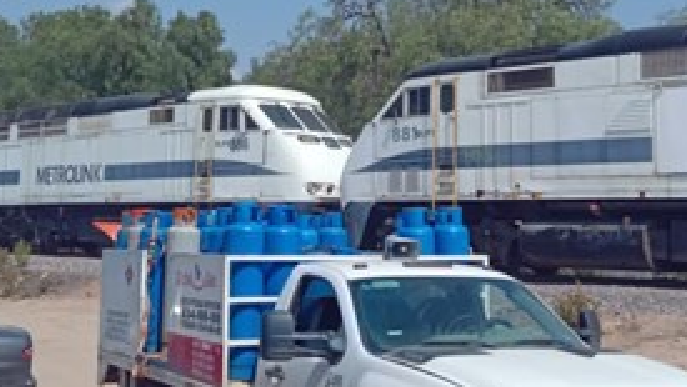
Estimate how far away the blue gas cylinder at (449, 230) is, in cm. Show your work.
Edges: (451, 205), (451, 254)
True size ≈ 36.5 cm
Size in the image = 254 − 205 = 49 px
Focal length ≈ 1170 px
Depth = focal length × true size ÷ size in the image = 1170 × 36.5 ÷ 49 = 871.5 cm
